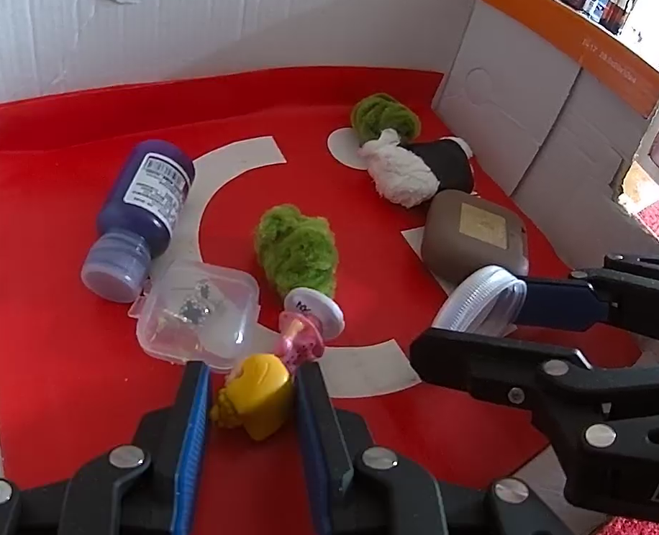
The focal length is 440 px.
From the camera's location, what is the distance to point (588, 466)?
0.075m

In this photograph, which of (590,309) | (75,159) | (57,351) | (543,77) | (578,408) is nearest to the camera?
(578,408)

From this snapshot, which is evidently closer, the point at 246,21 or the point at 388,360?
the point at 388,360

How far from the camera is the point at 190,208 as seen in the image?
0.167 m

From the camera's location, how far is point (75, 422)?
10.6 centimetres

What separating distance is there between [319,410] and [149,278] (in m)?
0.073

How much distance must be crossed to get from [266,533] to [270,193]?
0.133m

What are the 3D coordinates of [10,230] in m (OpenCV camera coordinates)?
(-0.121, -0.014, 0.137)

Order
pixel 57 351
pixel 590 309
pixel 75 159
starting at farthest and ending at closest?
1. pixel 75 159
2. pixel 590 309
3. pixel 57 351

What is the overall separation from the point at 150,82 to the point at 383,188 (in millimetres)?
116

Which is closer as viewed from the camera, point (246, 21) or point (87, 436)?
point (87, 436)

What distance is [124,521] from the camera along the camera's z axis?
2.39 inches

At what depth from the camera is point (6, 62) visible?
0.420 ft

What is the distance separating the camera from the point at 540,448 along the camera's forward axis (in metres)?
0.139

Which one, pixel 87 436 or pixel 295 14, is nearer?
pixel 87 436

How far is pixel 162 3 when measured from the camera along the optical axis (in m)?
0.150

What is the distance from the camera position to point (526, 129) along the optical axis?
217 mm

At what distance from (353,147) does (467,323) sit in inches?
4.77

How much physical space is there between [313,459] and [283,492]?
3.6cm

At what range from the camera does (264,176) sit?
0.191m

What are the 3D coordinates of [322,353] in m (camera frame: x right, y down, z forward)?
(-0.002, 0.026, 0.134)

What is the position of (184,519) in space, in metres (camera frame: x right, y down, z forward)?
(-0.024, 0.046, 0.067)

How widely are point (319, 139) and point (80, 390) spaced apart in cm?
16.2
